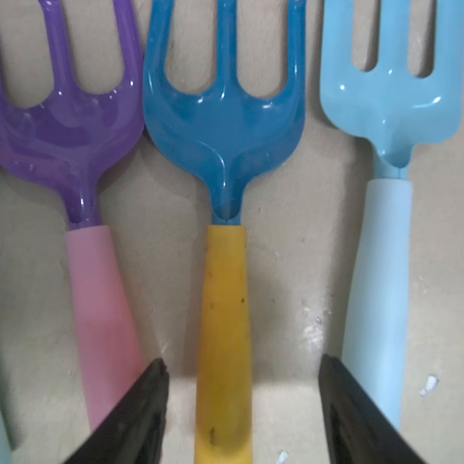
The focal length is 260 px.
### With y measured upward from the image's bottom edge, is the y of the yellow handle at pixel (223,445) greater than the y of the pink handle at pixel (112,366)?
No.

### To drag the pink handle at pixel (112,366) away from the centre of the photo, which way should it be pulled, right or left?
Left.

### If the gripper must move toward the pink handle at pixel (112,366), should it shift left or right in the camera image?
Left.

